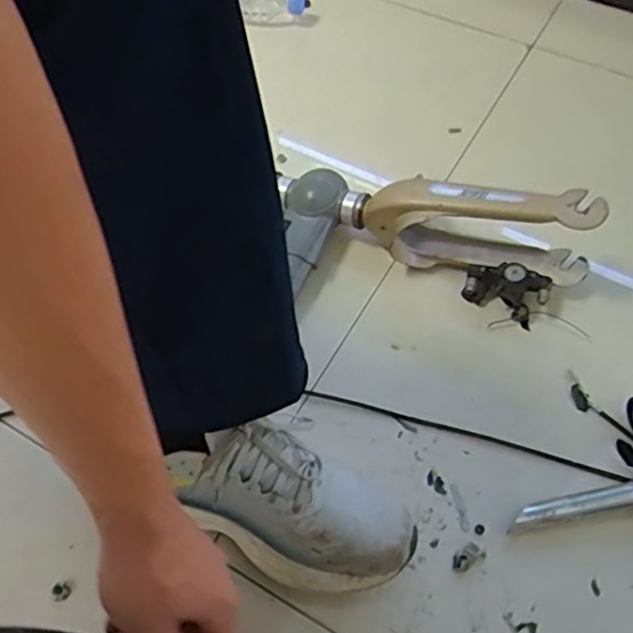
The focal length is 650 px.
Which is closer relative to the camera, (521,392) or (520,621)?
(520,621)

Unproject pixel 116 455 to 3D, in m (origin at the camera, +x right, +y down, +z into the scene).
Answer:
(-0.088, 0.061, 0.286)

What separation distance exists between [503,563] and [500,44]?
717 millimetres

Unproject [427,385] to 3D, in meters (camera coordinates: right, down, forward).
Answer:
(0.112, 0.070, 0.656)

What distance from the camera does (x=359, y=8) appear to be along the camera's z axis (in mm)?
968

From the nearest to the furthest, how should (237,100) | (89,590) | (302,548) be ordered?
(237,100) < (302,548) < (89,590)

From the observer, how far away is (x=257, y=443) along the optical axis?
0.503 meters

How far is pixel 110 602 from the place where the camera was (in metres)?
0.342

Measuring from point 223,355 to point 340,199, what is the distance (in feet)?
1.052

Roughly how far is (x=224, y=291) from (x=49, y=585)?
0.334m

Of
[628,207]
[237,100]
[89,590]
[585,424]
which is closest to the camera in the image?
[237,100]

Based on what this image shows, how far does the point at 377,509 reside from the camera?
518 mm

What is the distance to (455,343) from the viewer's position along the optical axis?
673 mm

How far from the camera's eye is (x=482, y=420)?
62.5 cm

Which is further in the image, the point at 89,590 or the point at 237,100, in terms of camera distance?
the point at 89,590

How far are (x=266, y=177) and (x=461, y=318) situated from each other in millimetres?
375

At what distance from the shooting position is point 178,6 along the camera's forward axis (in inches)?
11.81

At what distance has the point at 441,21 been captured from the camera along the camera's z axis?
36.46 inches

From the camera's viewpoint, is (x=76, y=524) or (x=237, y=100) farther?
(x=76, y=524)

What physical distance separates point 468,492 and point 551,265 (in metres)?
0.259

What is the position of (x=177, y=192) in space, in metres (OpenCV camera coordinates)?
(-0.082, -0.074, 0.384)

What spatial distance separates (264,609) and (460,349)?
1.019 feet

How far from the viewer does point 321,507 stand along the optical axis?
512 mm
